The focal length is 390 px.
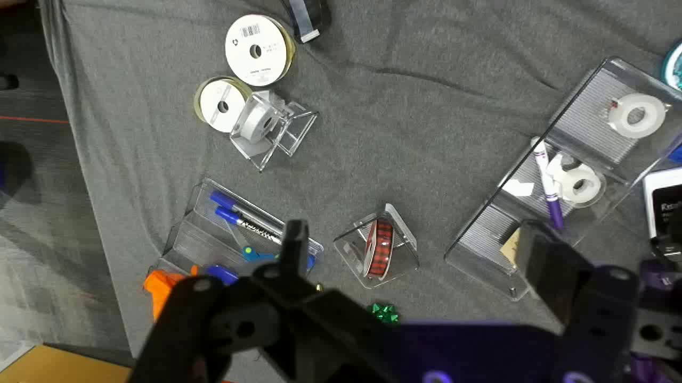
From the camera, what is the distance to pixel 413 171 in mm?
616

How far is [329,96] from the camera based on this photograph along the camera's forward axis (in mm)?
604

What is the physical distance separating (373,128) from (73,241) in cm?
173.4

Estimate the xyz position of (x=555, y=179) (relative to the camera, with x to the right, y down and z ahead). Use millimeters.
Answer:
(298, -20, 547)

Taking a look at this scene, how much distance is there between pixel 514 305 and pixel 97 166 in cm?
82.4

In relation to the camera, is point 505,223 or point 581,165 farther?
point 505,223

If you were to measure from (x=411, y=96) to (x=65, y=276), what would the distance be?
1994 mm

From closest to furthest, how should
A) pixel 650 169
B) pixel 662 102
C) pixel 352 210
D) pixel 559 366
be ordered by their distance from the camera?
pixel 559 366 → pixel 662 102 → pixel 650 169 → pixel 352 210

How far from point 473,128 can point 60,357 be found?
2429 mm

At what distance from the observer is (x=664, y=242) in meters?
0.54

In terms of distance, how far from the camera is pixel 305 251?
0.445 ft

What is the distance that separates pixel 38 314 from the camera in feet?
6.66

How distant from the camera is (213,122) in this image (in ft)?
2.13

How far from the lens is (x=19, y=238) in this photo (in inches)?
72.25

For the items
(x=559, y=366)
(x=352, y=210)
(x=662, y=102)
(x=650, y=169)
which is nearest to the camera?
(x=559, y=366)

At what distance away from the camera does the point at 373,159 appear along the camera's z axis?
24.61 inches

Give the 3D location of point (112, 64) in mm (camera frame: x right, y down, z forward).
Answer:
(-401, -225, 681)

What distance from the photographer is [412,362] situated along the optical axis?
73mm

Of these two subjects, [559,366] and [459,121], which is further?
[459,121]

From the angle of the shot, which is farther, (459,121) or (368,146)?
(368,146)

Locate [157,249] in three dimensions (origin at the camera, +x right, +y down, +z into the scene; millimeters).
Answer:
(-391, 118, 826)

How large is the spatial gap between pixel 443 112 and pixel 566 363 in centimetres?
52.9

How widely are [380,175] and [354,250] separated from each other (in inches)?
5.77
